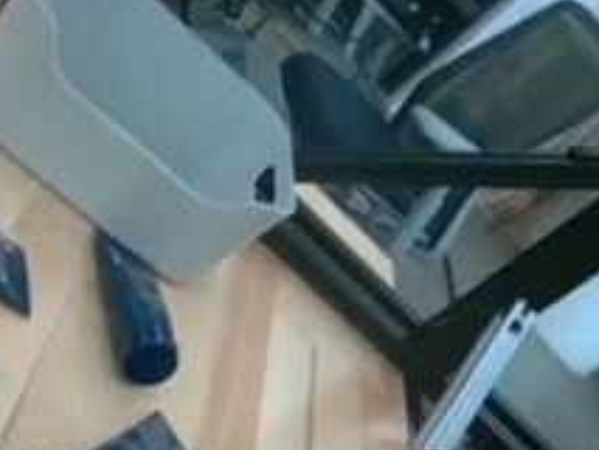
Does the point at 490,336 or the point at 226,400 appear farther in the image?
the point at 490,336

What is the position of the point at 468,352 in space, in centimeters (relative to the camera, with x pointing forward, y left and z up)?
(71.1, -12.5, -9.8)

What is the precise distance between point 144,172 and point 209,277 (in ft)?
0.373

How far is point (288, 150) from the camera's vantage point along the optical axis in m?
0.596

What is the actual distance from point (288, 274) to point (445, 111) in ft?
6.571

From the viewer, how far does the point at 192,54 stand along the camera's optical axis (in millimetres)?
597

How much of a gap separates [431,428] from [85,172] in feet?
1.058

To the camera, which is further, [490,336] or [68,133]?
[490,336]

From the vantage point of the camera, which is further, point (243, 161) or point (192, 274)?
point (243, 161)

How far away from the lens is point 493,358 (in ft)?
2.254

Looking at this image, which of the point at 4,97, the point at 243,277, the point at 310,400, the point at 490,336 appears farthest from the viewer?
the point at 490,336

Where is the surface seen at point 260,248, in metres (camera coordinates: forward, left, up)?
(0.683, 0.031, -0.019)

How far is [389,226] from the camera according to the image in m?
2.431

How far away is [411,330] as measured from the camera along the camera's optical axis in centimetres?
74.7

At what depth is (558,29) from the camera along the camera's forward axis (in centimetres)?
265.1

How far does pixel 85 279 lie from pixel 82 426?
10.1 cm

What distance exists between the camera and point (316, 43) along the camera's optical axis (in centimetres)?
318.7

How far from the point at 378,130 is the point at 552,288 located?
6.268 ft

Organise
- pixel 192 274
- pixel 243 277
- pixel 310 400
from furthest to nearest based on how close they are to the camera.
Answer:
1. pixel 243 277
2. pixel 310 400
3. pixel 192 274

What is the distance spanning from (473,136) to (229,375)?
6.895ft

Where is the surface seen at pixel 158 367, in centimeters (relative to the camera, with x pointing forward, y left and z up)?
(44.1, 7.0, -7.0)

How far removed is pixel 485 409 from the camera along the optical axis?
76.7 cm

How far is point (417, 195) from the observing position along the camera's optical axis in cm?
241.5
